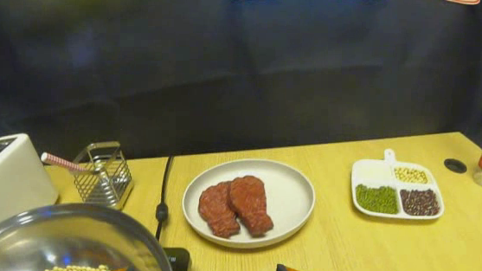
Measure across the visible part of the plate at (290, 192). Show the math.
Physical span ≈ 20.3 cm
Edges: (183, 203), (313, 203)
Span in the image = 313 − 183 = 130 px
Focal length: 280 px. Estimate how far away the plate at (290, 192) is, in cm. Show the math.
Depth = focal length × physical span ÷ span in the image = 280 × 20.3 ÷ 130 = 43.7 cm
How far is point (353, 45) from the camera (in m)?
0.473
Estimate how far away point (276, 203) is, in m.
0.429
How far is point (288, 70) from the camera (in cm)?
52.1
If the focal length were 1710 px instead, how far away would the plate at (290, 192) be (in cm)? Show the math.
Depth = focal length × physical span ÷ span in the image = 1710 × 20.3 ÷ 130 = 267.0 cm
